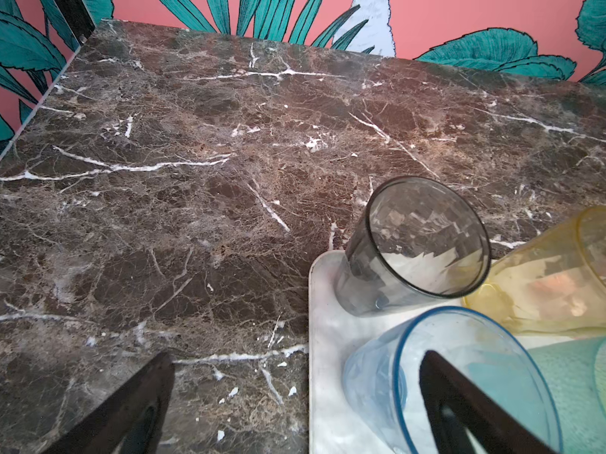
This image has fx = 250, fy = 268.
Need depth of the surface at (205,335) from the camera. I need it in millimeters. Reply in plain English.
The surface at (205,335) has a depth from the camera of 255mm.
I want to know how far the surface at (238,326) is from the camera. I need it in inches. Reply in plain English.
From the viewpoint of this photo, the surface at (238,326) is 10.3in away.
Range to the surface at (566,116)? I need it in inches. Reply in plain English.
The z-distance from the camera to the surface at (566,116) is 19.4in.
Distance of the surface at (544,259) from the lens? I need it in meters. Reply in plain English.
In camera coordinates, the surface at (544,259) has a depth of 0.208m.
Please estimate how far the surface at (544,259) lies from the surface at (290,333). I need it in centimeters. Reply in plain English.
distance from the surface at (544,259) to the surface at (290,333) is roughly 22.5cm
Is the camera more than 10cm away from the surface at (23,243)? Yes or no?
yes
